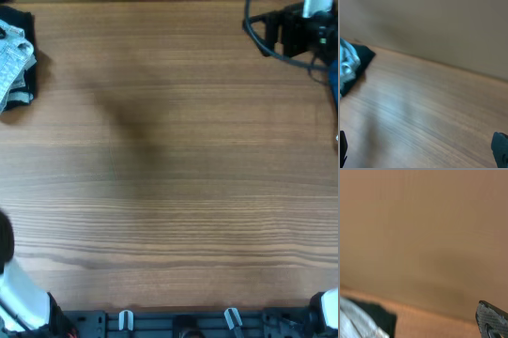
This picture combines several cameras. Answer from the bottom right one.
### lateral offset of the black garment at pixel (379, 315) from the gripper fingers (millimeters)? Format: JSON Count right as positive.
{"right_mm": -65}

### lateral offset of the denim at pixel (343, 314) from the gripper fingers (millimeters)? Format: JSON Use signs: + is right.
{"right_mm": -149}

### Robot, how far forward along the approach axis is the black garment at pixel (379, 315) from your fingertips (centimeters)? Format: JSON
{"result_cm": 21.5}

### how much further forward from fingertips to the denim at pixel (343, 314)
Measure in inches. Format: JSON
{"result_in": 7.7}

